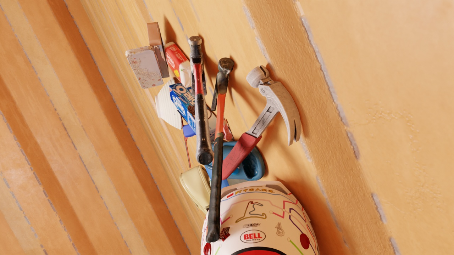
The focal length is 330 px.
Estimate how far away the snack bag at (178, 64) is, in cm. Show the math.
Edge pixels: (164, 46), (191, 83)
Actual span parallel to the image plane ~ 12.8 cm
Apparent span = sqrt((191 - 164)**2 + (83 - 46)**2) = 46 px
Depth = focal length * actual span / apparent span = 330 * 12.8 / 46 = 91.8 cm
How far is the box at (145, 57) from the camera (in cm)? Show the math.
Edge pixels: (147, 23), (161, 84)
Actual span parallel to the image plane ~ 18.4 cm
Apparent span = sqrt((161 - 147)**2 + (84 - 23)**2) = 63 px
Depth = focal length * actual span / apparent span = 330 * 18.4 / 63 = 96.4 cm
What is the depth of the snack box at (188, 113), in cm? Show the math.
Edge pixels: (169, 85), (212, 140)
Actual span parallel to the image plane ~ 19.8 cm
Apparent span = sqrt((212 - 169)**2 + (140 - 85)**2) = 70 px
Depth = focal length * actual span / apparent span = 330 * 19.8 / 70 = 93.3 cm
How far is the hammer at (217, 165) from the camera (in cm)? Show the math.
Edge pixels: (224, 57), (209, 242)
Actual span parallel to the image plane ~ 34.7 cm
Apparent span = sqrt((224 - 209)**2 + (242 - 57)**2) = 186 px
Depth = focal length * actual span / apparent span = 330 * 34.7 / 186 = 61.6 cm
